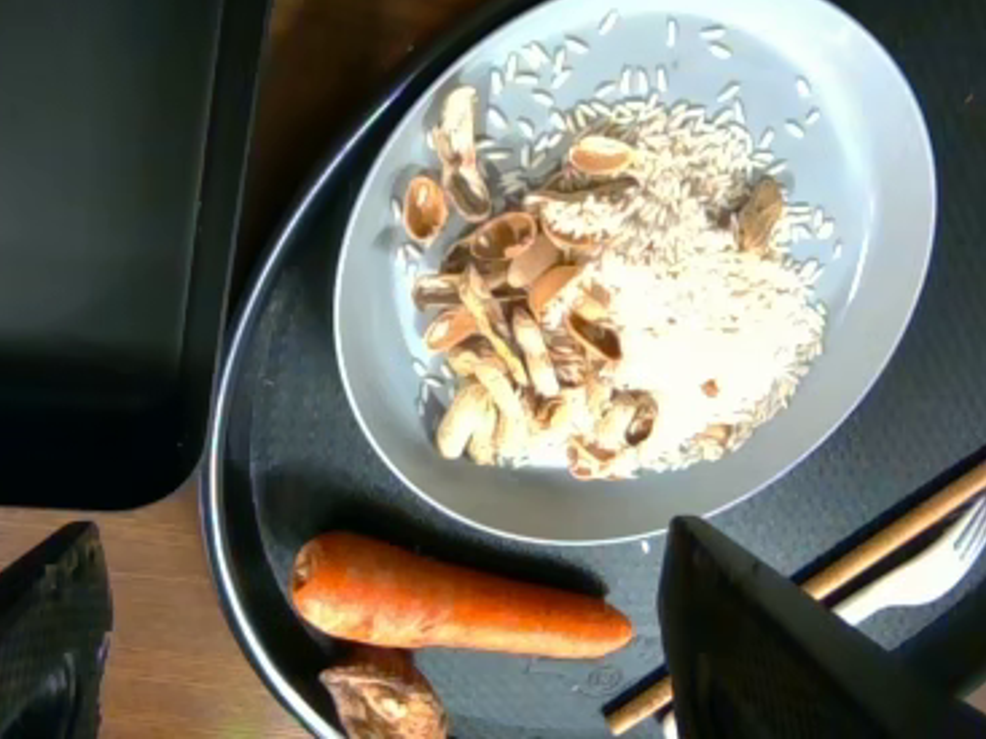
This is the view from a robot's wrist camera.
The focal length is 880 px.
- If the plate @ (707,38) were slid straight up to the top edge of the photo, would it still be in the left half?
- no
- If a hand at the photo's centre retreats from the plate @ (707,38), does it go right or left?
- left
